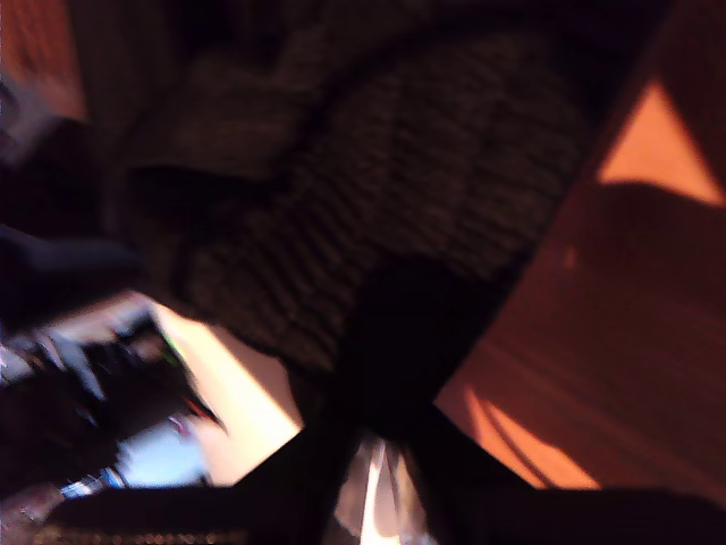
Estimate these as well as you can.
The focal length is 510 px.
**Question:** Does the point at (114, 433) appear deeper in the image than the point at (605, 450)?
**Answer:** Yes

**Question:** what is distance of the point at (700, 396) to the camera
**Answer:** 10.0cm

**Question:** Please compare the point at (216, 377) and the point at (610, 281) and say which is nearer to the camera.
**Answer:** The point at (610, 281)

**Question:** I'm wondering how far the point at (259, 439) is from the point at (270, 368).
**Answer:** 6.3cm

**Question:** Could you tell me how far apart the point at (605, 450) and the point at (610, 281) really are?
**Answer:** 4.5cm

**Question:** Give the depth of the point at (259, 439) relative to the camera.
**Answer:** 33.6cm

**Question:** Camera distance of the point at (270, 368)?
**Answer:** 30.3cm

